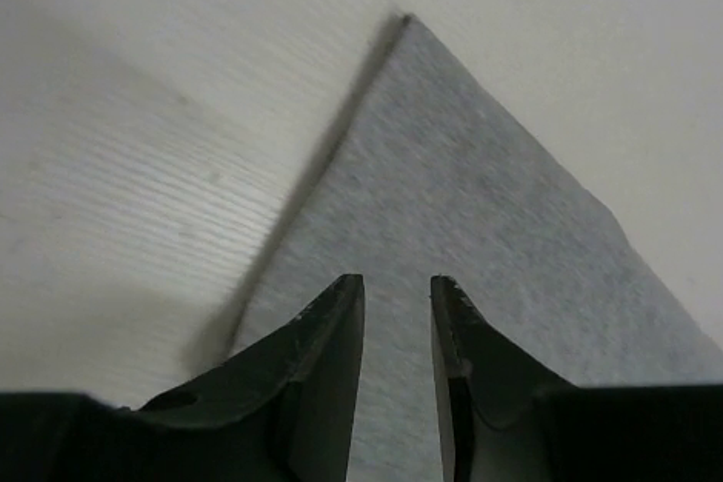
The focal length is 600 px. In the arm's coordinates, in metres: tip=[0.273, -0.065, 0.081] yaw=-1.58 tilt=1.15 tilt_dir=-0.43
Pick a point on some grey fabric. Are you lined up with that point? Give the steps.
Grey fabric: pixel (436, 184)
Spot straight below the gripper: (256, 288)
Offset right in the image: about 0.082 m
Offset up in the image: about 0.044 m
Image right, in the arm's axes = (cos(yaw), sin(yaw)) = (cos(-1.58), sin(-1.58)) = (-0.009, -1.000)
Image up, in the arm's axes = (-sin(yaw), cos(yaw)) = (1.000, -0.009)
Move = offset right * image right + offset up * image up = 0.082 * (-0.009, -1.000) + 0.044 * (1.000, -0.009) = (0.043, -0.082) m
Goal = tip + move = (0.273, -0.065) + (0.043, -0.082) = (0.316, -0.147) m
Distance to move = sqrt(0.043^2 + (-0.082)^2) = 0.093 m
Lined up (within 0.02 m)? 0.093 >= 0.02, so no
